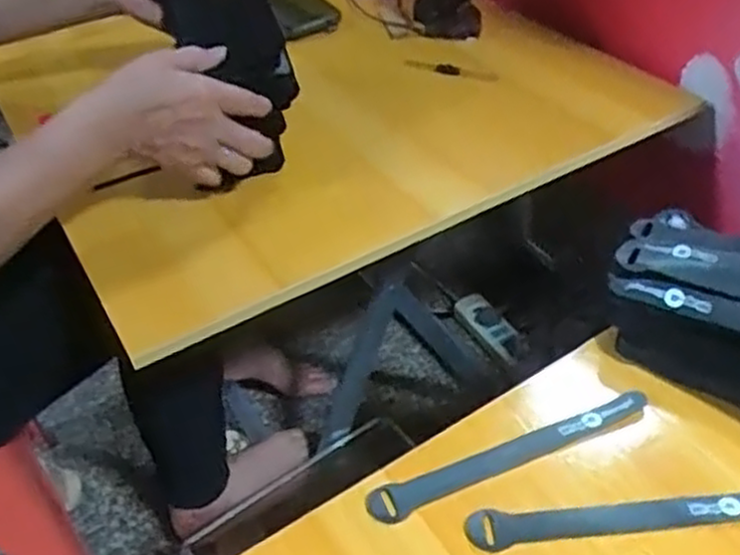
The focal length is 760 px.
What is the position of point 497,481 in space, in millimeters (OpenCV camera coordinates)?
(82, 131, 483)

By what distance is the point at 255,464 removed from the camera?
1.03 m

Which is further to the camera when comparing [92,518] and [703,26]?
[92,518]

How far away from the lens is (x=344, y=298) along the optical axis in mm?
964

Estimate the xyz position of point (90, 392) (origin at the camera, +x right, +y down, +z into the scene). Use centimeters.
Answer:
(-48.4, 19.9, 133.2)

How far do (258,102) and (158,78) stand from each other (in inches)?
3.93

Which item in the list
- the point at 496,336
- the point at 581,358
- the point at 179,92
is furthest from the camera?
the point at 496,336

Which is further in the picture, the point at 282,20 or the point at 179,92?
the point at 282,20

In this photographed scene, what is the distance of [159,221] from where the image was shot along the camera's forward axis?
73.9 centimetres

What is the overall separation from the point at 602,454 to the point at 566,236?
2.584 feet

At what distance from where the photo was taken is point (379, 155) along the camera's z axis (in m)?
0.83

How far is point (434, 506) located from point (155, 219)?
0.42m

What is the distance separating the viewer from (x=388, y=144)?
83.8 cm

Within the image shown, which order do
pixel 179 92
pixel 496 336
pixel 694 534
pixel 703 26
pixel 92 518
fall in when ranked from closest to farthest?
pixel 694 534 → pixel 179 92 → pixel 703 26 → pixel 92 518 → pixel 496 336

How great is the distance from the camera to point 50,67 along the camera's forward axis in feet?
3.79

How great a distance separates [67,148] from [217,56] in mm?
160

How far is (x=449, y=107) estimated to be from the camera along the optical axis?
2.796 ft

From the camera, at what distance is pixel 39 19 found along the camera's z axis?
108.4 centimetres

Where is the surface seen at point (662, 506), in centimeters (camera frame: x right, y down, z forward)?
(17.9, 14.0, 45.7)

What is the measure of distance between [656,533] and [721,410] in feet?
0.37

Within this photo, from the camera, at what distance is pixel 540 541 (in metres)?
0.45

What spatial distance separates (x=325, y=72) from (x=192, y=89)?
29.6 centimetres

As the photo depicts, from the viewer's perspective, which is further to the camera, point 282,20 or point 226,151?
point 282,20
